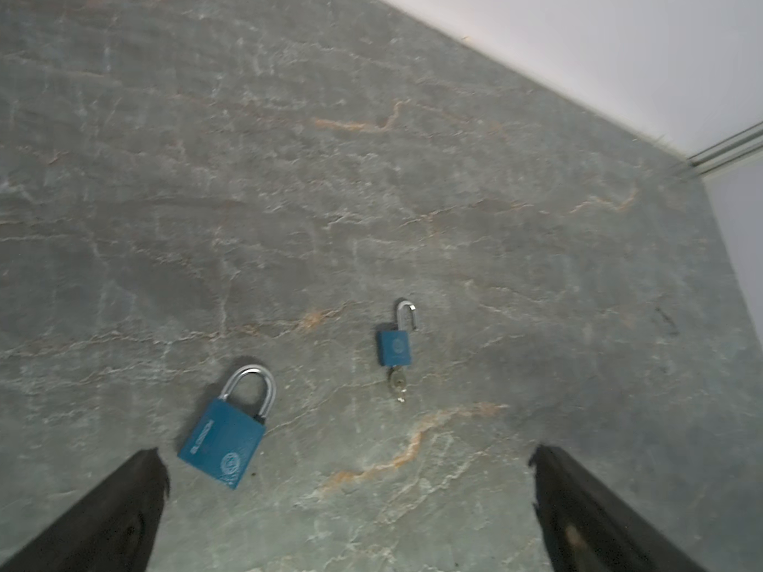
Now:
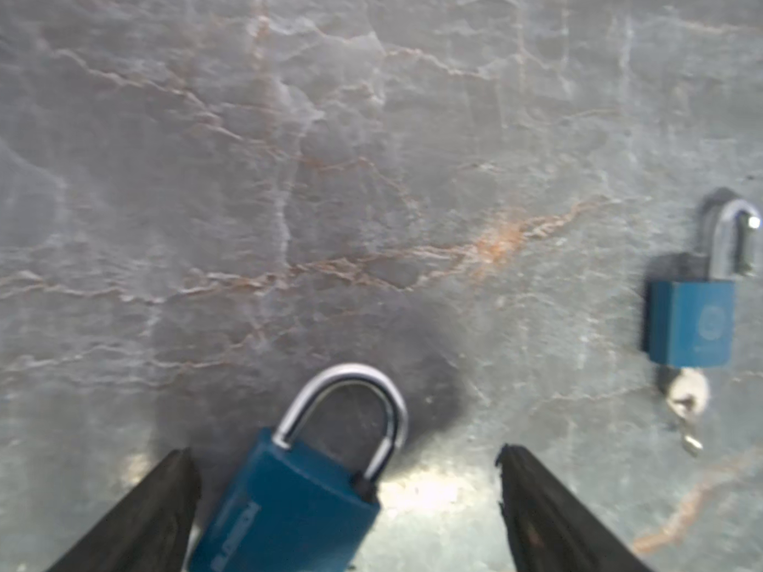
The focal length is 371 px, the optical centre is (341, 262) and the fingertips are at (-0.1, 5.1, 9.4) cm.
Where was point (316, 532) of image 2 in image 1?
[238, 434]
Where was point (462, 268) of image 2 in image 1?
[298, 329]
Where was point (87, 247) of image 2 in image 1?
[141, 321]
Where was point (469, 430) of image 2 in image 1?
[306, 401]
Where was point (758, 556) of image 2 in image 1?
[455, 467]
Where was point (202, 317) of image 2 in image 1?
[187, 350]
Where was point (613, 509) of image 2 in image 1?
[379, 442]
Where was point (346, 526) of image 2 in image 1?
[251, 433]
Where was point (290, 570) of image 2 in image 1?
[226, 451]
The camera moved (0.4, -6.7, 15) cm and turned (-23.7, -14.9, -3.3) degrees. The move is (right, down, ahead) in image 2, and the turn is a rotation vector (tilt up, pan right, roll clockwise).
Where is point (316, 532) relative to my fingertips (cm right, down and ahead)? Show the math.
Same point in image 1: (238, 434)
Lens distortion: small
Without the rotation = (238, 434) rotated by (23.7, 14.9, 3.3) degrees = (338, 263)
Parallax in y = 263 - 532 = -269 px
Pixels from centre = 263 - 262 = 1 px
Depth = (focal length * move down - pixels from centre * move ahead) / parallax = (371 * (-6.7) - 1 * 15) / (-269) = (-2485.7 - 15) / (-269) = -2500.7 / (-269) = 9.3 cm
Right of the camera ~ -0.6 cm
Down from the camera ~ 6.4 cm
From the fingertips = (right, down, depth) - fingertips = (-0.6, 6.4, 9.3) - (-0.1, 5.1, 9.4) = (-0.5, 1.3, -0.1) cm
Between the fingers? maybe
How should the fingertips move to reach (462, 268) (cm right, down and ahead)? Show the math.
Same point in image 1: (298, 329)
Lens distortion: small, but non-square pixels can throw off triangulation
Estimated depth ~ 10.8 cm
Right of the camera = (x - centre x) * depth / focal length = (462 - 341) * 10.8 / 371 = 3.5 cm
Down from the camera = (y - centre y) * depth / focal length = (268 - 262) * 10.8 / 371 = 0.2 cm
From the fingertips = (right, down, depth) - fingertips = (3.5, 0.2, 10.8) - (-0.1, 5.1, 9.4) = (3.6, -4.9, 1.4) cm
Between the fingers? no
